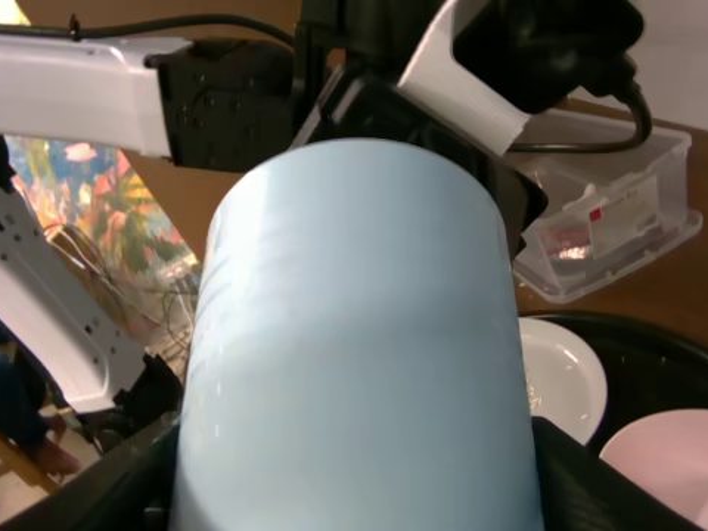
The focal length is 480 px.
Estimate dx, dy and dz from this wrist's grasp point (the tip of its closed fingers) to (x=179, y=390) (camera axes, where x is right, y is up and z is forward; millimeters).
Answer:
(-177, -93, 391)

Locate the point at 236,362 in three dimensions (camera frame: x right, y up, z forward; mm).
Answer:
(-19, -16, 79)

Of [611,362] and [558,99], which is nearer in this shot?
[558,99]

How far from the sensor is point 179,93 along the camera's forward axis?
0.24m

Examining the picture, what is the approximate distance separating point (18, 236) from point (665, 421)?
48.9 cm

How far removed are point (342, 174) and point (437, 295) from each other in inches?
1.15

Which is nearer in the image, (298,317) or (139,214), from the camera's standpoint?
(298,317)

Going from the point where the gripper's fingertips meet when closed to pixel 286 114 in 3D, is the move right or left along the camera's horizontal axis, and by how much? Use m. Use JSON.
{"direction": "left", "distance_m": 0.031}

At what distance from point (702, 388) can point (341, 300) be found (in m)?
0.41

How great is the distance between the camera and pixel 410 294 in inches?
3.18

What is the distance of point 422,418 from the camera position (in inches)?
2.80

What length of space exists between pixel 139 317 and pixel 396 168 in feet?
8.26

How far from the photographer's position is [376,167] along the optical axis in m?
0.09

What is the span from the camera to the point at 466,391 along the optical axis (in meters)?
0.08

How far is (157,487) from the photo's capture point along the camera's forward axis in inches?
3.08

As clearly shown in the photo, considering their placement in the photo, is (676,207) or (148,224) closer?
(676,207)

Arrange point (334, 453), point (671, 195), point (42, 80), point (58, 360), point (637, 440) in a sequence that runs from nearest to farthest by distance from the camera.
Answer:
1. point (334, 453)
2. point (42, 80)
3. point (637, 440)
4. point (58, 360)
5. point (671, 195)

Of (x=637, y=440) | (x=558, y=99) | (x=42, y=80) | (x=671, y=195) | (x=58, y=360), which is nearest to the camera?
(x=558, y=99)

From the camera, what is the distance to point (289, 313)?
0.08 m

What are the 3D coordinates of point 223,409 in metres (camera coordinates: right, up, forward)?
(-0.021, -0.023, 0.076)

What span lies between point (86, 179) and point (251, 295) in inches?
93.21

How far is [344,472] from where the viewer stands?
0.218 feet

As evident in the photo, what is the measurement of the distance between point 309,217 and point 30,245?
37.4 cm

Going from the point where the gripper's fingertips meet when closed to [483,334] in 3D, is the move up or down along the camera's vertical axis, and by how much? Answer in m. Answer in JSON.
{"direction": "up", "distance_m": 0.023}

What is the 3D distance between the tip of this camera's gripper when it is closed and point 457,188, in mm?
56

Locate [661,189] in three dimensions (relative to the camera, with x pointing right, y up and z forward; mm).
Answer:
(316, 78, 496)

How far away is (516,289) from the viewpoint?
57.8cm
